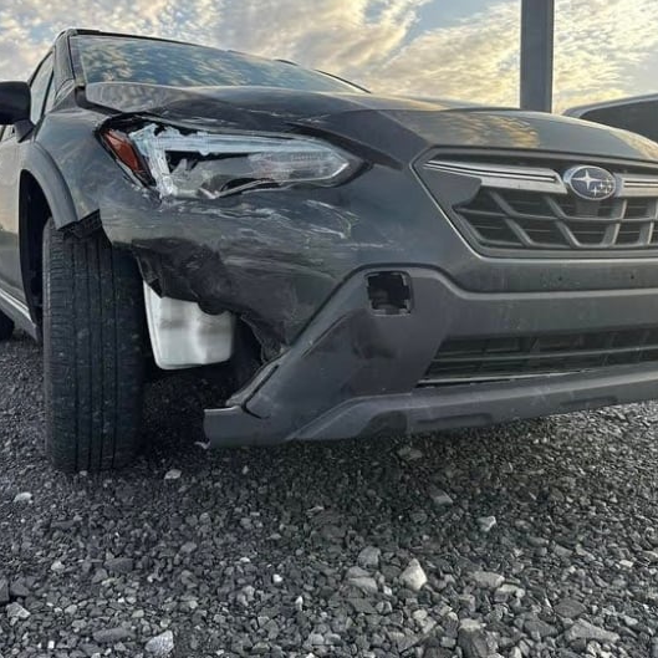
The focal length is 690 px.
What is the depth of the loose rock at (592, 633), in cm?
138.9
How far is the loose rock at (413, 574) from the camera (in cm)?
159.8
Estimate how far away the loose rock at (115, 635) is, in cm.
139.4
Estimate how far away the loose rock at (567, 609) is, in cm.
147.0
